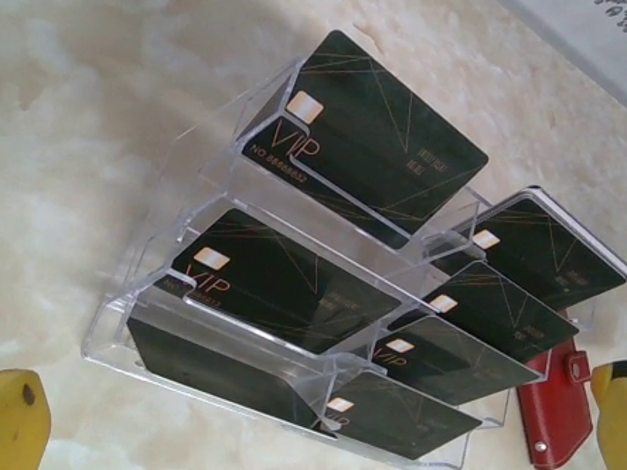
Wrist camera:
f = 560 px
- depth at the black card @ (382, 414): 262 mm.
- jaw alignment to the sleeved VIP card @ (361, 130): Right 13 mm, up 6 mm.
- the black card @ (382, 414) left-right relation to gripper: Right.
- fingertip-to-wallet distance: 350 mm.
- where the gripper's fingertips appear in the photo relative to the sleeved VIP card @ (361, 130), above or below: Below.
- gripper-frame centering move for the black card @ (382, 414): Right 28 mm, down 135 mm.
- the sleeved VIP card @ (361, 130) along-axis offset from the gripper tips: 121 mm.
